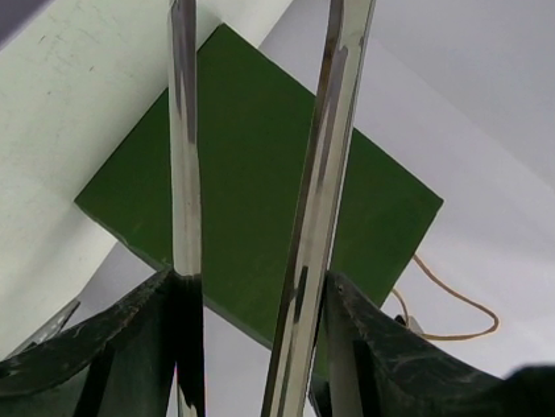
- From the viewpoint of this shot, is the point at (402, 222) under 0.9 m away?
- Yes
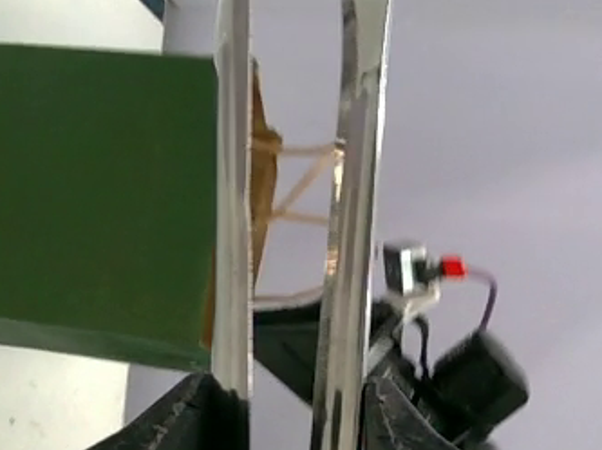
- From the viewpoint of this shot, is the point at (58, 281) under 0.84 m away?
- Yes
